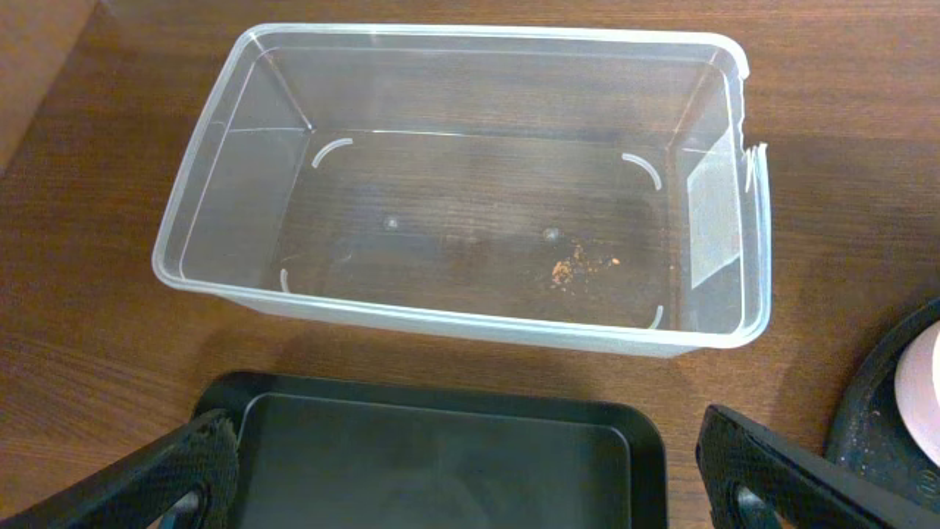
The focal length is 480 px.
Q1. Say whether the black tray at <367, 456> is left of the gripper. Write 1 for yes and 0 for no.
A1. 1

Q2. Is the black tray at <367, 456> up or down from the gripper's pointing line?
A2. It's down.

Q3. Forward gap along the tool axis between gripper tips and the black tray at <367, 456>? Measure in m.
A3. 0.145 m along the approach axis.

